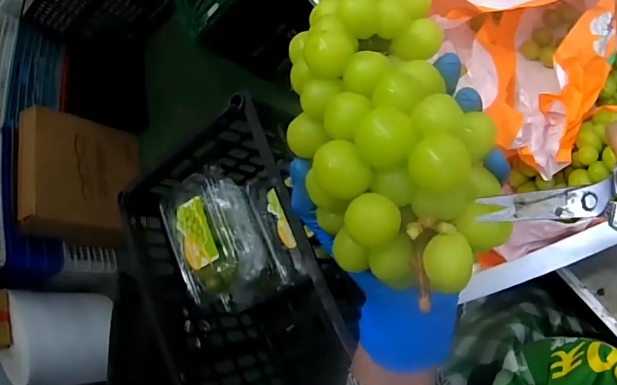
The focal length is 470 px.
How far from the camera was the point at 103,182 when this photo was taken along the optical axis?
2.10 m

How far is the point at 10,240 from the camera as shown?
5.723ft

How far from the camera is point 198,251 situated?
0.74m

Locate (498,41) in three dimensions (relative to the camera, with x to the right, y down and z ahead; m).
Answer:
(0.230, -0.186, 0.517)

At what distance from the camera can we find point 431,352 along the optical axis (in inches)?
11.75

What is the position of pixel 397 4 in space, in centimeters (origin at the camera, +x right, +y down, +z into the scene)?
(4.5, -10.0, 23.1)

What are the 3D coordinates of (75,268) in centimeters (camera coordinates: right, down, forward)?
(-117.9, 40.6, 209.7)

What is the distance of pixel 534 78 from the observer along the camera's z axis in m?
0.51

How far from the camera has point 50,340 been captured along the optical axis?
5.845ft

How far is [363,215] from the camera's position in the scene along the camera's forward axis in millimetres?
202

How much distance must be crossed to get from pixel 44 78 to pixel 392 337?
2.62 meters

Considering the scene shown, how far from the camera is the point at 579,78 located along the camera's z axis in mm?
405

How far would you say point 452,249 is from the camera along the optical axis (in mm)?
199
